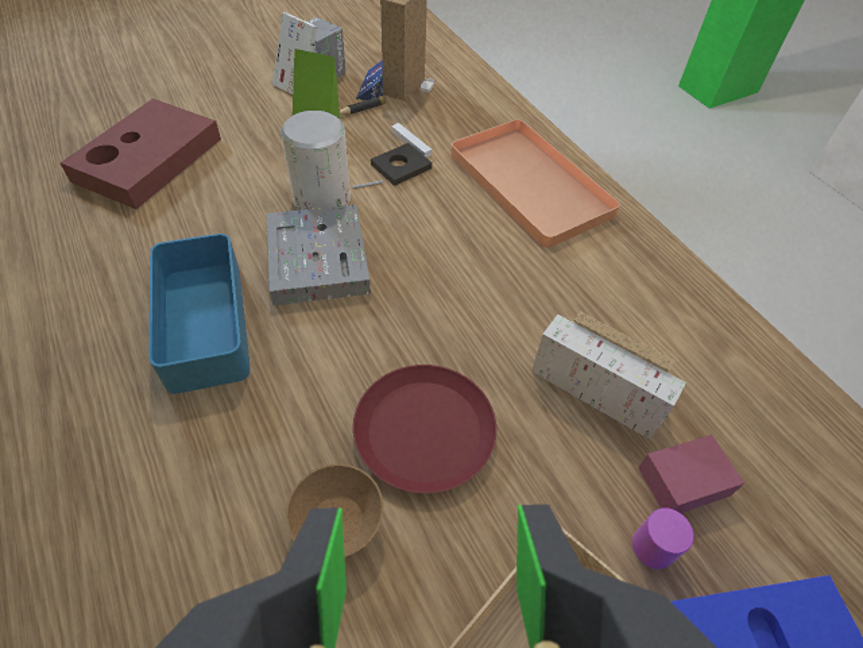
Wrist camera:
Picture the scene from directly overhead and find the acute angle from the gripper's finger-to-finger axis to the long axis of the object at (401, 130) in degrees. 52°.
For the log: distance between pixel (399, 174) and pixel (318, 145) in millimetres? 153 millimeters.
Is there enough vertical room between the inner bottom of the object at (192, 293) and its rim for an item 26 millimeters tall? Yes.
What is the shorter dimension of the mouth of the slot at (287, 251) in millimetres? 22 millimeters.
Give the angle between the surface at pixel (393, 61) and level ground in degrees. 90°.
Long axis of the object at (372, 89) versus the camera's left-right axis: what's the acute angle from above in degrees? 81°.
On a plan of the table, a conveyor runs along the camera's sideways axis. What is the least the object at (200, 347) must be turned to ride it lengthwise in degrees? 75°.
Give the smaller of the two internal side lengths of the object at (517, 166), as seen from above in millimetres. 121 millimeters.
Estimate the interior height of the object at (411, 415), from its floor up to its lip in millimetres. 11 millimeters.
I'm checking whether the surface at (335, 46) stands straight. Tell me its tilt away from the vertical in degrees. 0°.
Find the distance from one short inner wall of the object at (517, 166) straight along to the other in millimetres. 218 millimeters.
